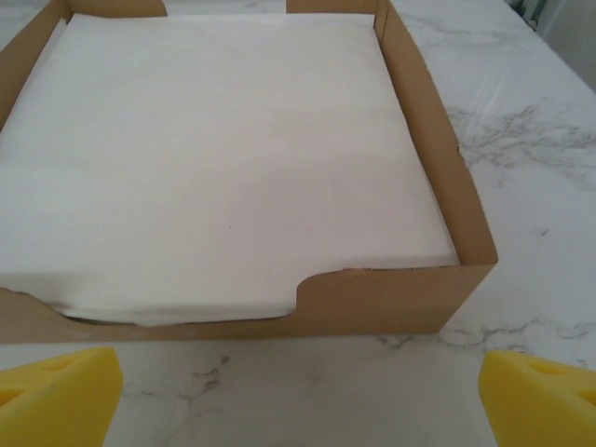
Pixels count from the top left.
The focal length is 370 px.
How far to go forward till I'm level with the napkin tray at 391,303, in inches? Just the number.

1.5

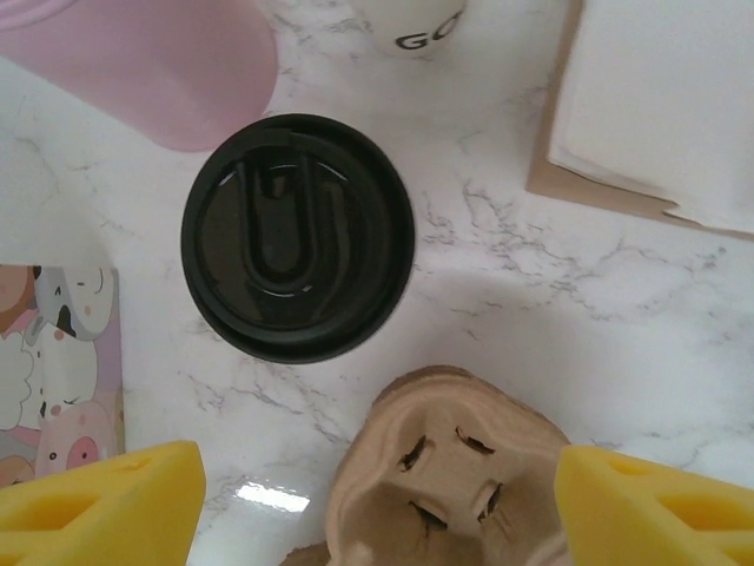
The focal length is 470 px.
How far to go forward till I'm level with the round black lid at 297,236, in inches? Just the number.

3.1

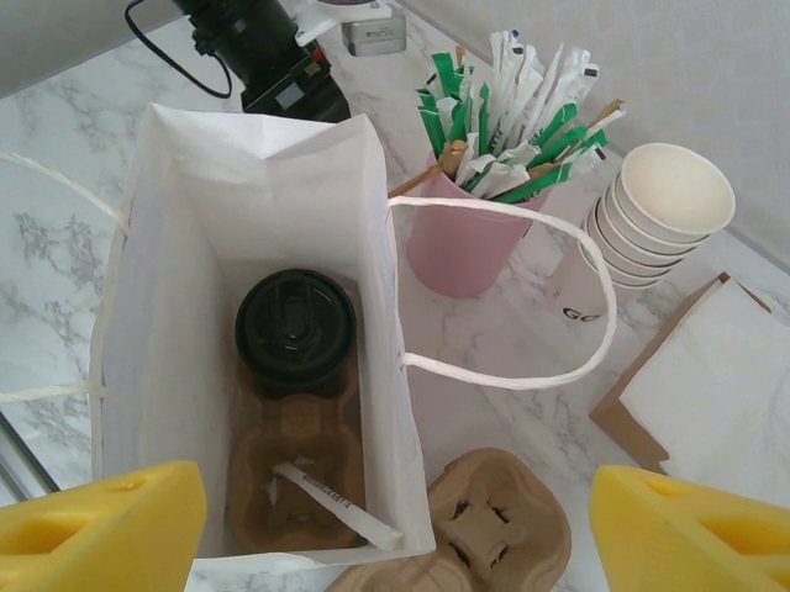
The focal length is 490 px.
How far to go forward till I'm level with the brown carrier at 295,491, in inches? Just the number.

9.1

